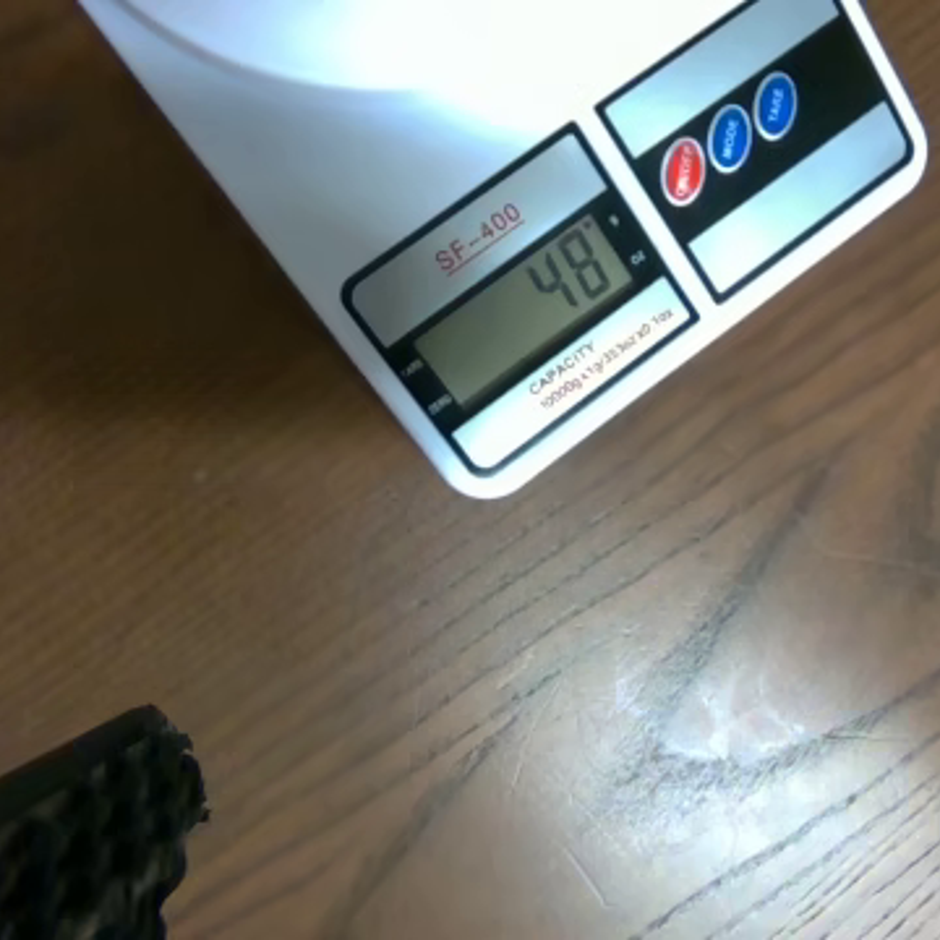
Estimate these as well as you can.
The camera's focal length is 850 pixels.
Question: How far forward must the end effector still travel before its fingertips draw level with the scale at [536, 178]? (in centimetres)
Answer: 13.5 cm

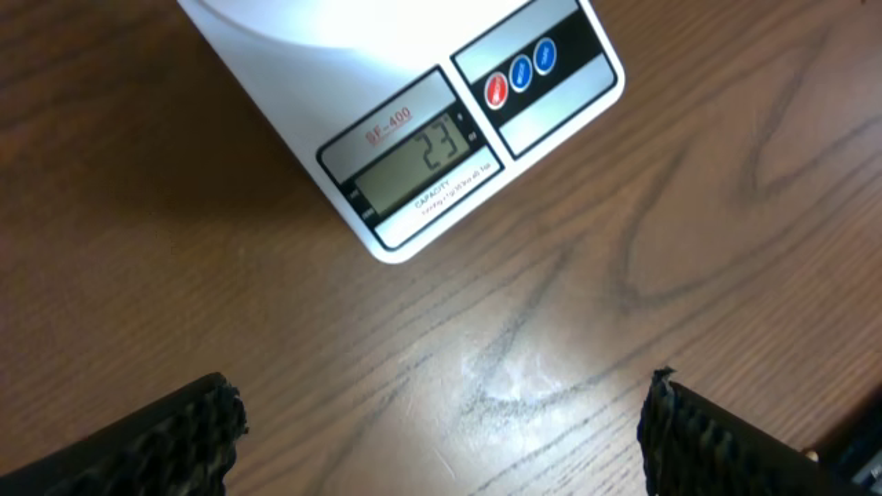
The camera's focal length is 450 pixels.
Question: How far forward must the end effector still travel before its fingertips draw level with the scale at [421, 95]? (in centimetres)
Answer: 13.4 cm

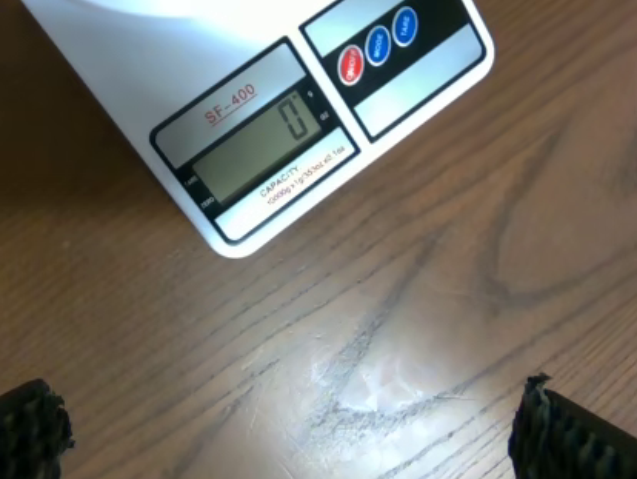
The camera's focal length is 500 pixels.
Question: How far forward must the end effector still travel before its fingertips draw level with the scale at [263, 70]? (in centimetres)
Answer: 13.4 cm

